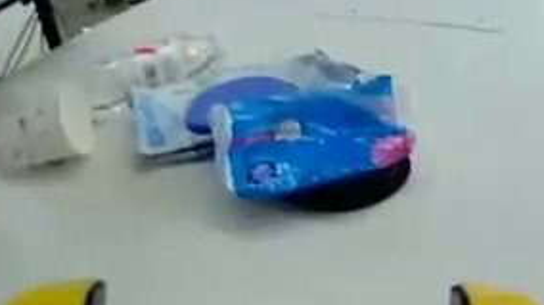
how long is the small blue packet 13.3 cm
